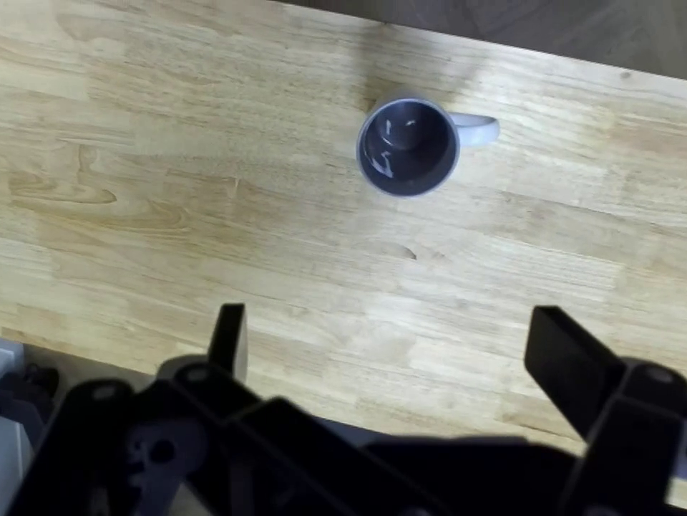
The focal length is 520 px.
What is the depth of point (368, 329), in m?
0.673
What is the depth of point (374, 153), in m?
0.512
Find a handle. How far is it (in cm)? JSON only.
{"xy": [478, 127], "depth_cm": 44.3}
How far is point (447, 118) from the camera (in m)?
0.422
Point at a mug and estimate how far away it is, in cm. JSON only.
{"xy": [414, 135], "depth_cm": 54.4}
